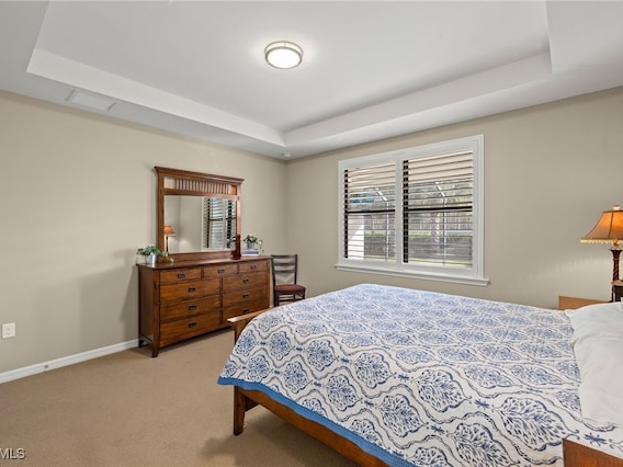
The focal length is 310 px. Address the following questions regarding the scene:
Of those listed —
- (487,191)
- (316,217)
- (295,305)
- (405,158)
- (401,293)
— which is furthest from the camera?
(316,217)

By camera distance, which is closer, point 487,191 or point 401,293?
point 401,293

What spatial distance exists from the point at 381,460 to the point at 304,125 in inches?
146

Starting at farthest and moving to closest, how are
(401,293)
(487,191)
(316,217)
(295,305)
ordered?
1. (316,217)
2. (487,191)
3. (401,293)
4. (295,305)

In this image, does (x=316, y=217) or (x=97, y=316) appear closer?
(x=97, y=316)

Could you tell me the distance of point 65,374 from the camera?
2.73m

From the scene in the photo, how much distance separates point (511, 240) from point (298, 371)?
2684 mm

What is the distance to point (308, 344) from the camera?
1.68m

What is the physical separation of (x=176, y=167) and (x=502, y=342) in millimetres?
3674

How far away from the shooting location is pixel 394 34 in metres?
2.25

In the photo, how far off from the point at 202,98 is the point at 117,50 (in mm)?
938

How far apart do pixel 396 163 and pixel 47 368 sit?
14.1 feet

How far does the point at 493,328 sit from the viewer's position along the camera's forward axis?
1843 mm

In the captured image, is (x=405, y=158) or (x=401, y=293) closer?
(x=401, y=293)

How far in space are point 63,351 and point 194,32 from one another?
10.1 ft

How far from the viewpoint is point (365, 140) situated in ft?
13.7

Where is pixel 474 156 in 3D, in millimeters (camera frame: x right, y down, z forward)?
(1747, -834, 3439)

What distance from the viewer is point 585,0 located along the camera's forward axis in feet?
5.55

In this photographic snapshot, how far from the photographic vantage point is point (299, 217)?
5.06 meters

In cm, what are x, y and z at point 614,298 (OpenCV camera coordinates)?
(219, 47, 235)

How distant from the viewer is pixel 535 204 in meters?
3.08

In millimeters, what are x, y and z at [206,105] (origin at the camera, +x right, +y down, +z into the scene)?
(-1163, -1410, 3408)

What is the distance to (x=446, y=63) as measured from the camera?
2650 mm
